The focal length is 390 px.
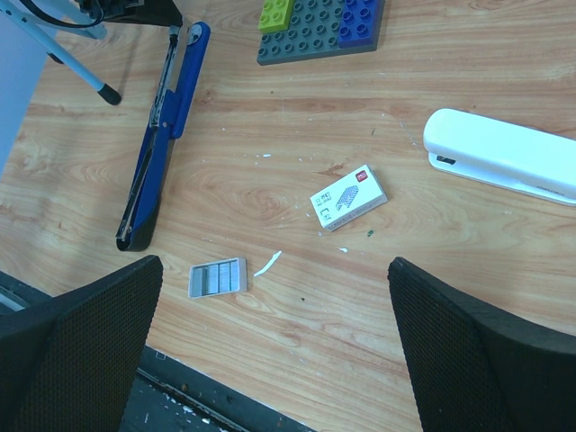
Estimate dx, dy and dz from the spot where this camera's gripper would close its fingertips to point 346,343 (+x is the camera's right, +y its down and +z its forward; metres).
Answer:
(0.050, 0.078, 0.144)

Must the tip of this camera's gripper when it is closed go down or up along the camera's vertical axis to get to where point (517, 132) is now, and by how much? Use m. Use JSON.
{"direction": "up", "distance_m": 0.069}

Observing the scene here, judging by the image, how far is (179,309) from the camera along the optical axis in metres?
0.38

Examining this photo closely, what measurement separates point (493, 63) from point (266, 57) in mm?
214

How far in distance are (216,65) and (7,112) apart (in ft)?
1.56

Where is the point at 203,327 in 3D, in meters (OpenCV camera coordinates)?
(-0.078, 0.104, 0.361)

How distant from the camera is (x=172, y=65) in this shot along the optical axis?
1.456 feet

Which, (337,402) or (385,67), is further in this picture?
(385,67)

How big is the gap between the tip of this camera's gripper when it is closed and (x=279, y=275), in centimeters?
19.0

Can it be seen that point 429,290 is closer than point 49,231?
Yes

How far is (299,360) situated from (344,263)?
0.09 meters

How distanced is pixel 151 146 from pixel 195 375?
0.798 ft

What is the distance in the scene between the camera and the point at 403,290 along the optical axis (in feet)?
0.43

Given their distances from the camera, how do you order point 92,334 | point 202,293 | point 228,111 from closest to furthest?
point 92,334
point 202,293
point 228,111

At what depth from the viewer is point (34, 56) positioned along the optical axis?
2.288 feet

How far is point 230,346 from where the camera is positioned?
0.34 metres

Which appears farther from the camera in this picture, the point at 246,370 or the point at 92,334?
the point at 246,370

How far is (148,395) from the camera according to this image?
1.222 feet

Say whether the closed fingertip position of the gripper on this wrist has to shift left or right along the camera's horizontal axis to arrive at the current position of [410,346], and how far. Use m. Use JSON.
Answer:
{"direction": "right", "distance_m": 0.044}

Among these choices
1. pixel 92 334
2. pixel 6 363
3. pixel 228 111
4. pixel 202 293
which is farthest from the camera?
pixel 228 111

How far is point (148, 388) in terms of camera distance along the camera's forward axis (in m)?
0.38

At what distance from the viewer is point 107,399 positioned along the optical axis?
107 millimetres

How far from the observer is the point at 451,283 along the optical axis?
0.883 ft

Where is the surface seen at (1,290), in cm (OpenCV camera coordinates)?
(-41.1, 10.6, 55.0)

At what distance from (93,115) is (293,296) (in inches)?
16.40

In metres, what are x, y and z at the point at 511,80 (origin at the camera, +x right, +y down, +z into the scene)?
(0.166, -0.101, 0.284)

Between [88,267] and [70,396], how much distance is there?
0.42 m
